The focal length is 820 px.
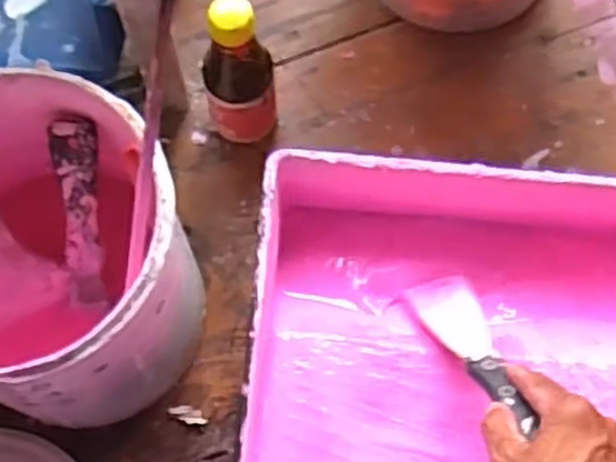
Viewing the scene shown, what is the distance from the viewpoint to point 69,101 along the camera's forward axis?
1.631 ft

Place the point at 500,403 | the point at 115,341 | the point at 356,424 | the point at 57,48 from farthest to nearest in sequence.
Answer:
the point at 57,48
the point at 356,424
the point at 500,403
the point at 115,341

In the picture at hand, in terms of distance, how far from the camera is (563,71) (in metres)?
0.695

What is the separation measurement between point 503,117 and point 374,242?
154 millimetres

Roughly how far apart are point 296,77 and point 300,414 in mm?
292

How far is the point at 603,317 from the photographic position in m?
0.604

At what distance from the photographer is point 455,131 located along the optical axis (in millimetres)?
670

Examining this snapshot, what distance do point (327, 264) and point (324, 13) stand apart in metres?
0.235

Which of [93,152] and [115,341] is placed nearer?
[115,341]

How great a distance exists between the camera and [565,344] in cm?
58.1

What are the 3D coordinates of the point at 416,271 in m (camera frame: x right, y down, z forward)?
(0.080, 0.031, 0.612)

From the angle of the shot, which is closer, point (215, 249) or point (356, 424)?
point (356, 424)

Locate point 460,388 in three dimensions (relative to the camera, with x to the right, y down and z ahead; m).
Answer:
(0.103, 0.107, 0.551)

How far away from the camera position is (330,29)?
716mm

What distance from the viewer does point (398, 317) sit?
59.3 cm

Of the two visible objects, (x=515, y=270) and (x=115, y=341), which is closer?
(x=115, y=341)

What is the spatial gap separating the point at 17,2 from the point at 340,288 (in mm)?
341

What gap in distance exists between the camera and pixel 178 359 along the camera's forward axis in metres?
0.576

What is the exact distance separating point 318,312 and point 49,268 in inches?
7.40

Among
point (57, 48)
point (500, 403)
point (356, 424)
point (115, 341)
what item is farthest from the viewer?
point (57, 48)

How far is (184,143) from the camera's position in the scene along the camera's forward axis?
667 millimetres

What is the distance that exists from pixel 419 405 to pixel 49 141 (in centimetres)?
29.4

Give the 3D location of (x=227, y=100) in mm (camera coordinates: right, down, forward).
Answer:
(-58, -92, 605)
